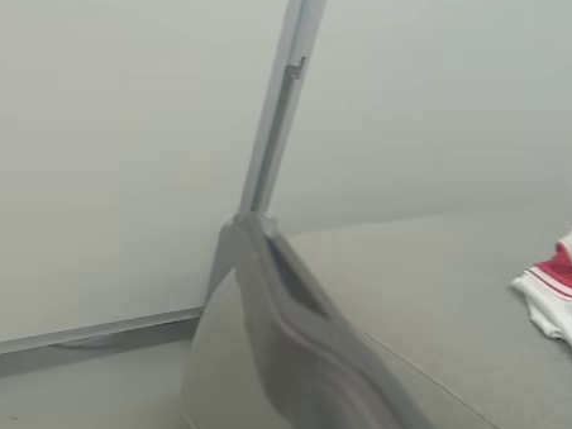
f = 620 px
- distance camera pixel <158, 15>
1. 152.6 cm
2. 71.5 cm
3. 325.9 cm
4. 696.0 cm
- 2
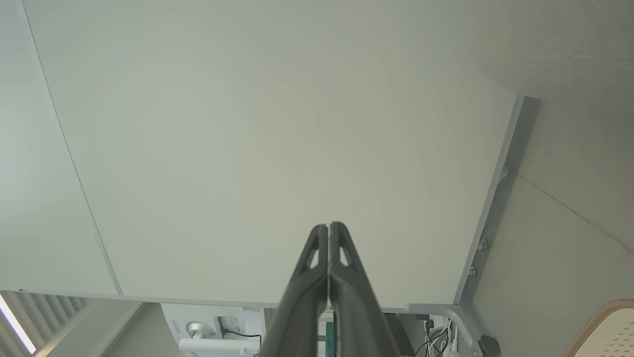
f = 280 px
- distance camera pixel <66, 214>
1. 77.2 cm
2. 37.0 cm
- 1
